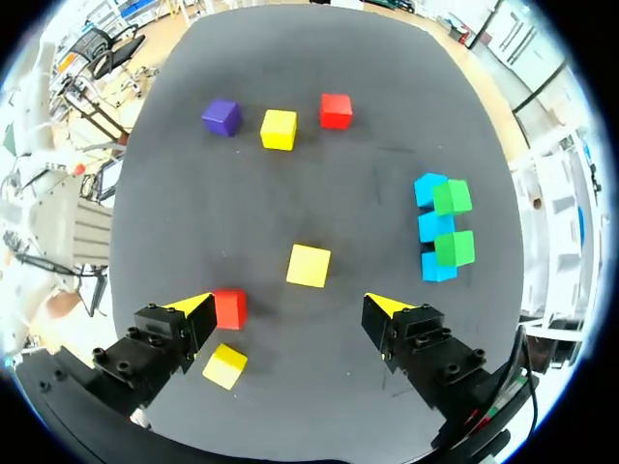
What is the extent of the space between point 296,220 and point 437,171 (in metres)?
0.190

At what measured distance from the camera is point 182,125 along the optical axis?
8.33 inches

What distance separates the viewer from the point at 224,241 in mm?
189

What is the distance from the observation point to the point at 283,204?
196 millimetres

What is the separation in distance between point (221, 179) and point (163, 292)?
5.44 inches

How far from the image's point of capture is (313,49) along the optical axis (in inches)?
9.42

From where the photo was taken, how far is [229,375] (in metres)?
0.138

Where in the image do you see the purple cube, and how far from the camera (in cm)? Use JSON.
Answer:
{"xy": [221, 116], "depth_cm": 18.0}

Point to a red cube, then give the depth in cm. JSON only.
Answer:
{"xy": [230, 307], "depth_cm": 15.0}

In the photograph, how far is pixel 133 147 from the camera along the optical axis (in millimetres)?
207

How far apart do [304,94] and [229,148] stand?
0.384ft

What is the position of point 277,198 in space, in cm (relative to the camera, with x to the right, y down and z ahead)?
(-1.9, -2.6, 19.7)

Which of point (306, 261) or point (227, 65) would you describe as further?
point (227, 65)

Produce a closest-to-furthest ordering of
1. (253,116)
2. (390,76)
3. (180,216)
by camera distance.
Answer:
(180,216)
(253,116)
(390,76)

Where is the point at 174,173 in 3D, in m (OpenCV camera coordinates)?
(-0.140, -0.060, 0.200)

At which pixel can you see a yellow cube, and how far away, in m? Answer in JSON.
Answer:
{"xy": [308, 266], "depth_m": 0.157}

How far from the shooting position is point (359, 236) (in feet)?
0.632

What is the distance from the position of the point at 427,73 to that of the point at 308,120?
287 mm

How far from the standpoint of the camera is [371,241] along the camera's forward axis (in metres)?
0.192

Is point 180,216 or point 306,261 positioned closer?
point 306,261
